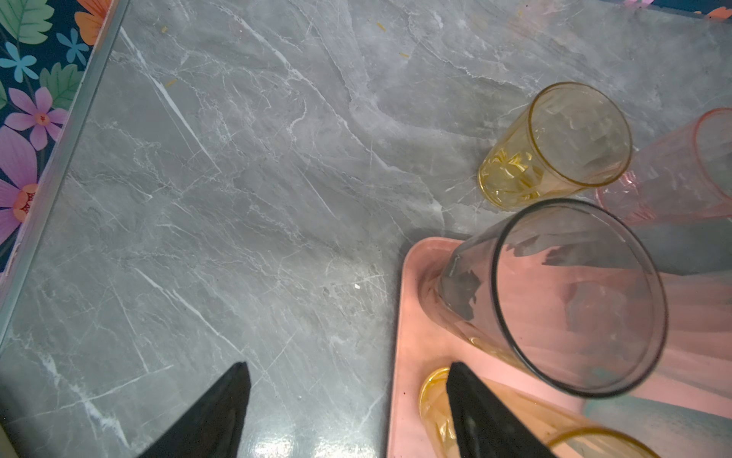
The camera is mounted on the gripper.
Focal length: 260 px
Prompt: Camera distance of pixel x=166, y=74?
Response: 28.4 centimetres

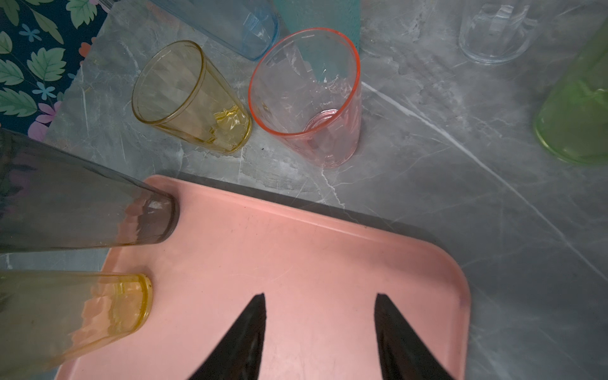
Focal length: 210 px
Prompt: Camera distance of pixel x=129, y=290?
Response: 22.5 centimetres

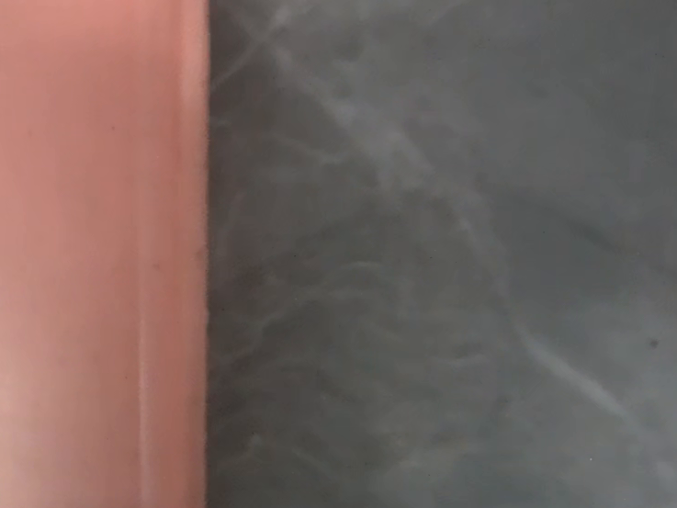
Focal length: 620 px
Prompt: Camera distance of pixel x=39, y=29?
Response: 7.5 centimetres

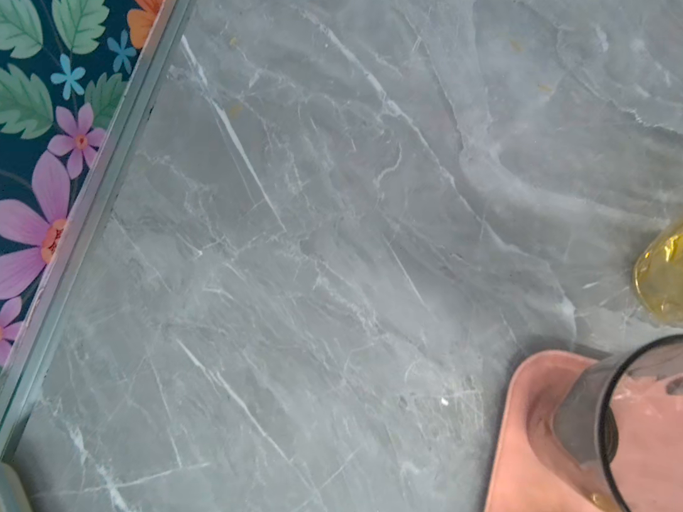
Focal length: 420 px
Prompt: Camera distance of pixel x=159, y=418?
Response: 32.1 centimetres

